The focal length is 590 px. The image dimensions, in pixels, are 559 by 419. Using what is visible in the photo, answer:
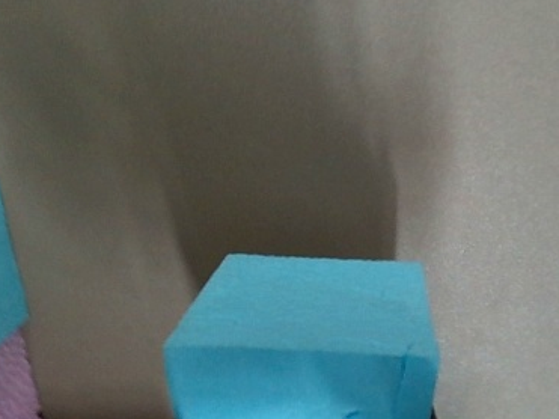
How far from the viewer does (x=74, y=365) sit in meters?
0.23

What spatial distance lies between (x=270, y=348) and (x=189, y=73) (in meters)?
0.10

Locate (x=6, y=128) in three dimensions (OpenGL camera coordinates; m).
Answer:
(-0.089, 0.026, -0.204)

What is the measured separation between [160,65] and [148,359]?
0.351 ft

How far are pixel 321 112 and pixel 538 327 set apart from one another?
108 mm

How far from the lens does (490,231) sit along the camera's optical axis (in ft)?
0.63

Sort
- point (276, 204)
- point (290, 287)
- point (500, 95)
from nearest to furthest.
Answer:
point (290, 287), point (500, 95), point (276, 204)

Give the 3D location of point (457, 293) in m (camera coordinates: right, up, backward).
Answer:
(0.062, -0.029, -0.199)

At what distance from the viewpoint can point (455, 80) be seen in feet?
0.59

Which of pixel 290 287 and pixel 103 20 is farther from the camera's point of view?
pixel 103 20

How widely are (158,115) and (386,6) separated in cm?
8.0

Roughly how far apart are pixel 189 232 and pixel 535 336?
0.421 ft

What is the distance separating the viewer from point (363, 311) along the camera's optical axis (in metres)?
0.13

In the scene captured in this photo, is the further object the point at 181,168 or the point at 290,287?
the point at 181,168

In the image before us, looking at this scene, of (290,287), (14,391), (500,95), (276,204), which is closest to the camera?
(290,287)

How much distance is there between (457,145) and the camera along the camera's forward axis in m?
0.18

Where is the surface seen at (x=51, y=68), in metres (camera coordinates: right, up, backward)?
(-0.072, 0.045, -0.195)

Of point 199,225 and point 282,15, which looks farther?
point 199,225

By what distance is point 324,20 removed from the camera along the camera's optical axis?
0.18 metres

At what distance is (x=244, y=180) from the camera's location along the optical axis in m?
0.20

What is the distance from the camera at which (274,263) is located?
16.1 centimetres

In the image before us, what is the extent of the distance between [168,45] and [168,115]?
0.02 metres

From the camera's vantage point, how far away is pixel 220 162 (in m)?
0.20
